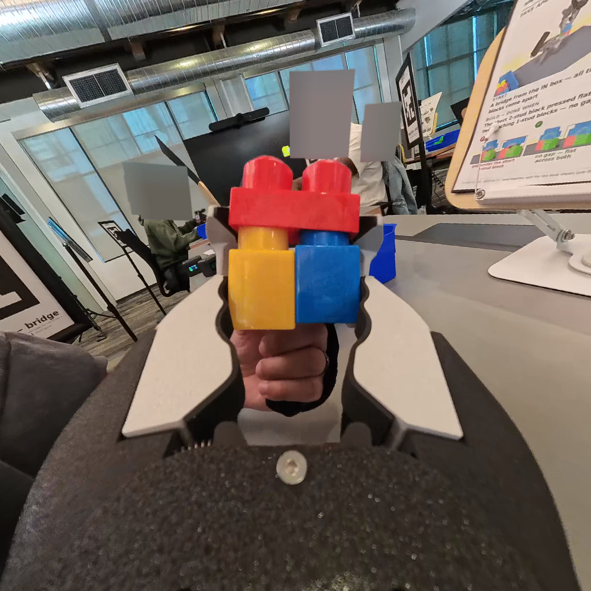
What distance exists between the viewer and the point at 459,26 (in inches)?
189.76

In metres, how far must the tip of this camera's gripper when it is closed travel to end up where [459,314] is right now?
0.296

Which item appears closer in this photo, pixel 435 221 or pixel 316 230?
pixel 316 230

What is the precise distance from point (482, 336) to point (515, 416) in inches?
4.14

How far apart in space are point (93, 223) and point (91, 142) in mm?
1247

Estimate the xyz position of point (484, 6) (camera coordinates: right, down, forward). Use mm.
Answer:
(3284, -5026, 4305)

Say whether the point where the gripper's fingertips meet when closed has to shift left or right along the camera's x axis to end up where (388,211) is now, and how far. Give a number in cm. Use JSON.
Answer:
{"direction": "right", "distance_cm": 53.2}

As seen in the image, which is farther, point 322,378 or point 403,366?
point 322,378

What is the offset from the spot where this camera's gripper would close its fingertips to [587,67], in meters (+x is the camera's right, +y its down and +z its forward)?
(0.292, -0.218, 0.104)

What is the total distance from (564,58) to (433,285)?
0.941 ft

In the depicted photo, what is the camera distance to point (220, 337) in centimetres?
8.6

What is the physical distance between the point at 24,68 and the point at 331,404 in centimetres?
525.4

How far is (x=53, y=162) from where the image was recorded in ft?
12.433

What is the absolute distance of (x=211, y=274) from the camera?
86.3cm

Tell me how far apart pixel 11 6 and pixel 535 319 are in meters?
3.868

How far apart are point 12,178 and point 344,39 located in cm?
535.4

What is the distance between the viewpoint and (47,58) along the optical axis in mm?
2894

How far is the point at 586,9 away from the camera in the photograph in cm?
25.0

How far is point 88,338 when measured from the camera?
3489mm

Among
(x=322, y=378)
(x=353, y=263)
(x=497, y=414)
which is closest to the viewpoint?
(x=497, y=414)

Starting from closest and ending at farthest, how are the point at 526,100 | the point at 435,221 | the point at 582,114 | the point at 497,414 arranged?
the point at 497,414
the point at 582,114
the point at 526,100
the point at 435,221

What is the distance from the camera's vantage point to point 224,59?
11.820 feet

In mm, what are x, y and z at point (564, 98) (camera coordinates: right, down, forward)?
(284, -208, 261)

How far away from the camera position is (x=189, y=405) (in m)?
0.064

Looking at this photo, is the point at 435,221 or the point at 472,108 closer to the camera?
the point at 472,108

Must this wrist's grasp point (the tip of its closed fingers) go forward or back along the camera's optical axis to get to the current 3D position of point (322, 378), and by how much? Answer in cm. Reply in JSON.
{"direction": "forward", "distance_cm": 4.9}

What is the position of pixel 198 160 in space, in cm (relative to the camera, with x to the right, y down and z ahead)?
(-134.7, -187.4, 345.0)
